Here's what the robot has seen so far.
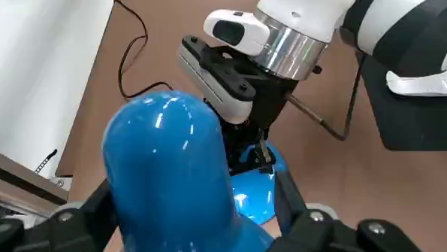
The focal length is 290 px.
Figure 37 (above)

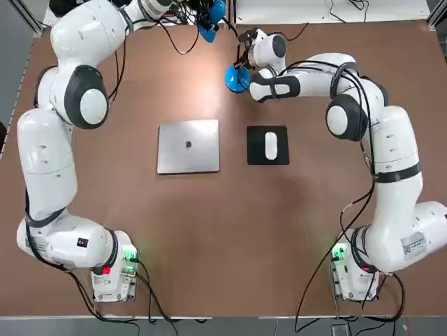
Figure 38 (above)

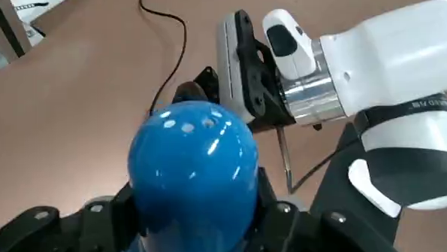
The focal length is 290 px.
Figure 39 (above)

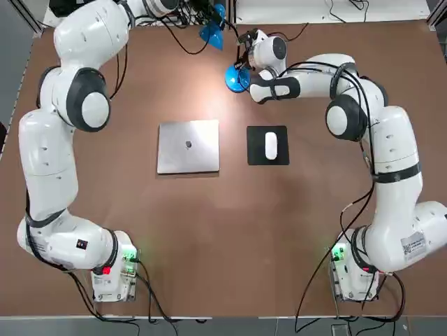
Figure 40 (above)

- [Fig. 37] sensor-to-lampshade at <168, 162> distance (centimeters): 10.8
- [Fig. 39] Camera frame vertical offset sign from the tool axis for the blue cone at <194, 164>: up
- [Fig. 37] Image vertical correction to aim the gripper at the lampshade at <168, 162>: up
